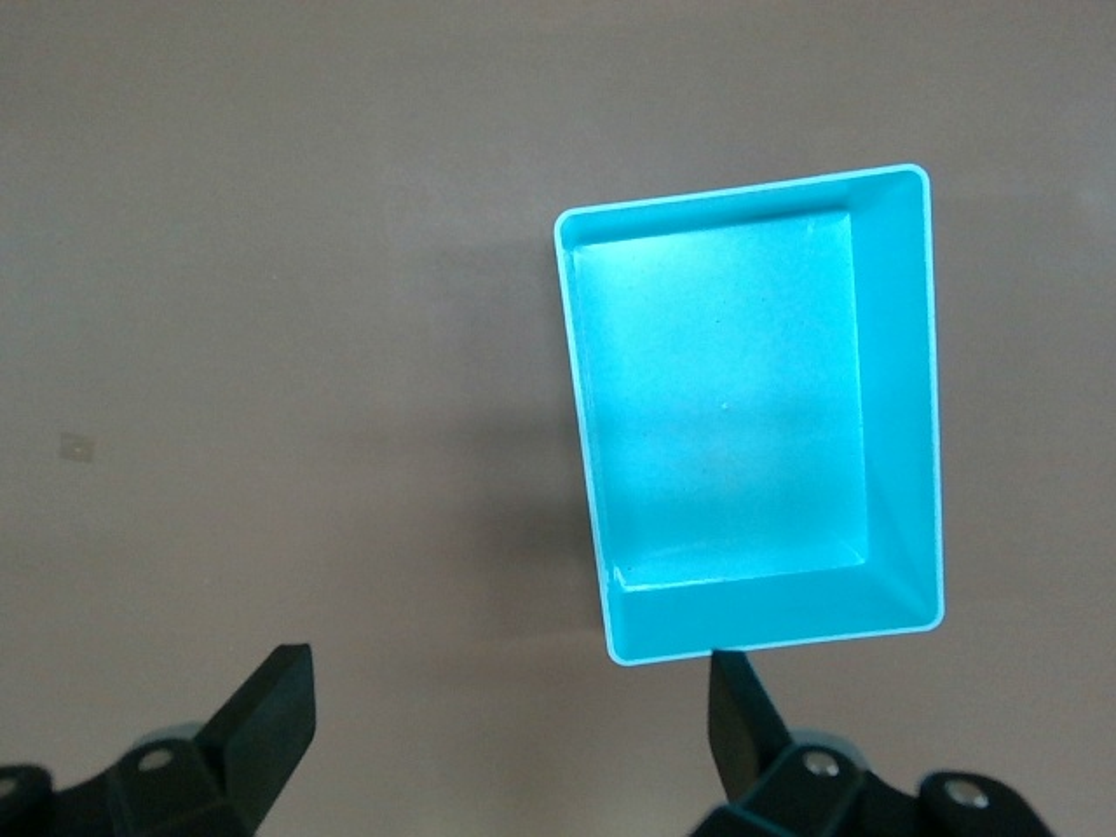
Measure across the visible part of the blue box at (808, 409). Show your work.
Actual size ≈ 25.8 cm
Edges: (582, 438), (935, 394)
Size in pixels = √((935 - 582)² + (438 - 394)²) = 356 px
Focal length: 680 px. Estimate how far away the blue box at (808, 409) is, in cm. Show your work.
Depth = focal length · actual size / size in pixels = 680 · 25.8 / 356 = 49.3 cm
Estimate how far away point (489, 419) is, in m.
0.55
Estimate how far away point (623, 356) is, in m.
0.54
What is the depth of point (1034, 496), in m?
0.56
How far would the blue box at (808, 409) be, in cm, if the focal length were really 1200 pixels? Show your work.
Depth = focal length · actual size / size in pixels = 1200 · 25.8 / 356 = 87.0 cm
